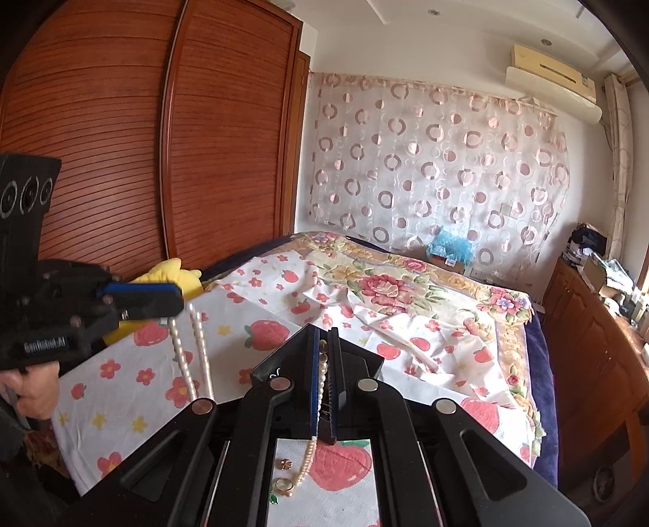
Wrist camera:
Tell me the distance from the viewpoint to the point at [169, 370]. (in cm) 31.4cm
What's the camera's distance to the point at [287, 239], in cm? 143.5cm
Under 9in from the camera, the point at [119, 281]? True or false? True
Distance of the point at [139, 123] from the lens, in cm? 57.5cm
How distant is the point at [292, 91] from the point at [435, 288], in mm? 1314mm
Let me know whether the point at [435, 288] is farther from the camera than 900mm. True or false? True
